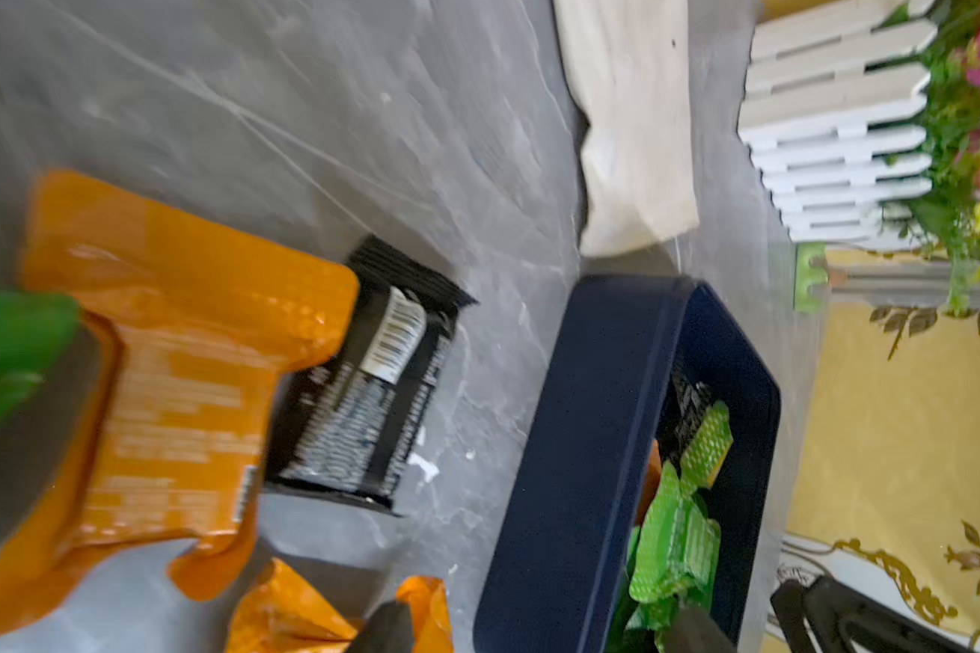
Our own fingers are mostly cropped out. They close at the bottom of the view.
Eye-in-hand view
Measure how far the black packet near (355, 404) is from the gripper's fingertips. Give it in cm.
8.3
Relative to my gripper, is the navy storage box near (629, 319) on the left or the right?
right
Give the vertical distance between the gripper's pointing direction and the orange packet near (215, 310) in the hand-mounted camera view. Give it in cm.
up: 4.0
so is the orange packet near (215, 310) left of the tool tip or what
Yes
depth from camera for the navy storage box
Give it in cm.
22.0
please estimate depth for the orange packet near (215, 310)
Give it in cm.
12.4
